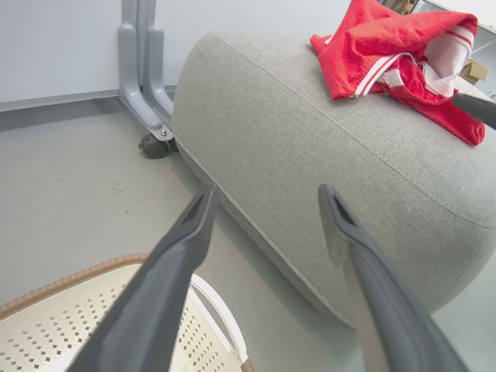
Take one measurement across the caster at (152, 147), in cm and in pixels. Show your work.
True size ~ 6.5 cm
Edge pixels: (140, 141), (166, 154)
Apparent size = sqrt((166 - 140)**2 + (154 - 141)**2) = 29 px
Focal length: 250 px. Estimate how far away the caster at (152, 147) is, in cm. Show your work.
Depth = focal length * true size / apparent size = 250 * 6.5 / 29 = 56.0 cm
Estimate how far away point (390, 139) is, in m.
0.30
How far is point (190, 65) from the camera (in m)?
0.43
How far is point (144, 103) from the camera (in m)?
0.62
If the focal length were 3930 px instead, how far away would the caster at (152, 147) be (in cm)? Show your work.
Depth = focal length * true size / apparent size = 3930 * 6.5 / 29 = 880.9 cm
